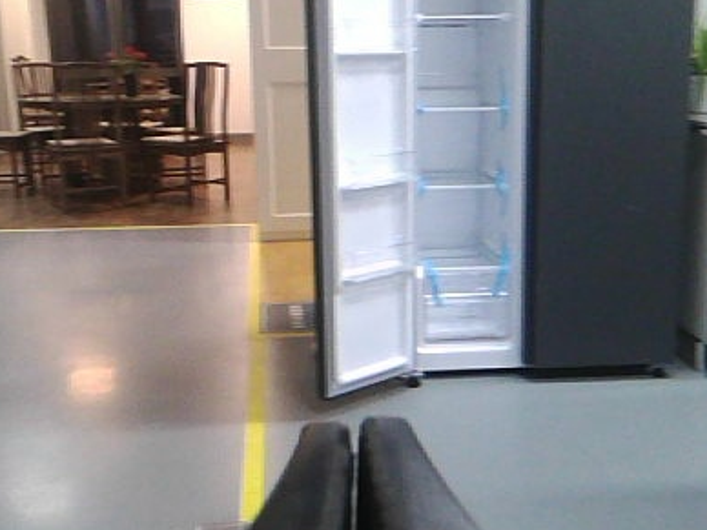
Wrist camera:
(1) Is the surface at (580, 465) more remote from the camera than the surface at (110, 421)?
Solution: no
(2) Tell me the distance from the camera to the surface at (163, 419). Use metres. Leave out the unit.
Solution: 2.59
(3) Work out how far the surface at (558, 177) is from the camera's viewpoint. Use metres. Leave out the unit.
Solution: 2.73
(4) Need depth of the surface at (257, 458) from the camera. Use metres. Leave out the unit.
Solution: 2.32
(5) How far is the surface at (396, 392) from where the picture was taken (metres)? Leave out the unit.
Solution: 2.78
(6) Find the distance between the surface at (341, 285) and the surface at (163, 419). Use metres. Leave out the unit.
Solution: 0.64
